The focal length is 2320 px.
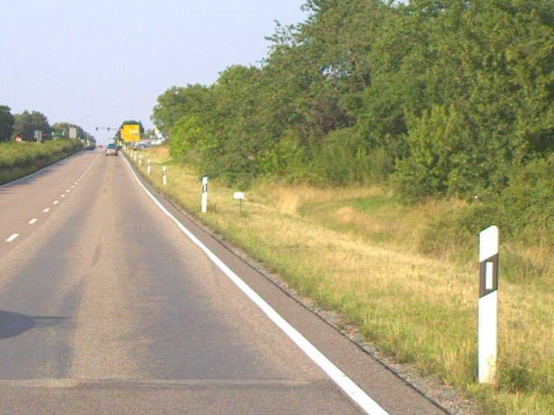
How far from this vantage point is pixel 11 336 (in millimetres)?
20347

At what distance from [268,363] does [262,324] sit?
4.32 metres

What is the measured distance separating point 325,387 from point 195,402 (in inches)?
51.7

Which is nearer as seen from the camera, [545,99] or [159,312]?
[159,312]

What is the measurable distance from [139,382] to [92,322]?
589cm

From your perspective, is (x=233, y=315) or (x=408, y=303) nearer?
(x=233, y=315)

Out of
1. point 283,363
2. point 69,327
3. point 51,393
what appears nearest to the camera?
point 51,393

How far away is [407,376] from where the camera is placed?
55.8 ft

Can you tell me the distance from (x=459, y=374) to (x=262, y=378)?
1487 mm

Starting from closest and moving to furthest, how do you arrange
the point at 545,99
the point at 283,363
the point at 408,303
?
the point at 283,363 → the point at 408,303 → the point at 545,99

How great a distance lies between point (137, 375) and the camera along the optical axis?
55.4ft

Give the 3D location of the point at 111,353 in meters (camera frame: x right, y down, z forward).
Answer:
(-1.32, 1.16, 18.50)

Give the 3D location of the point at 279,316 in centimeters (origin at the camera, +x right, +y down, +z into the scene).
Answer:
(3, 108, 2317)

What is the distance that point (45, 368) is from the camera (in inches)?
673

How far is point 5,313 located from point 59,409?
30.8 ft

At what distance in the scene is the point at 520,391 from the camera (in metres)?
15.9

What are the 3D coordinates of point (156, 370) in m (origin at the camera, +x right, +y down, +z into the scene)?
(-0.89, 1.19, 17.09)

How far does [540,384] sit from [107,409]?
11.1ft

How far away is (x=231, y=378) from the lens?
16.6 meters

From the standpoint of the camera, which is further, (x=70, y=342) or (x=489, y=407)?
(x=70, y=342)

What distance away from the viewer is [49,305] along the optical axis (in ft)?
81.7

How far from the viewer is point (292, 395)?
1524cm

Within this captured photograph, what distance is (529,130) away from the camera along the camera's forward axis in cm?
6010
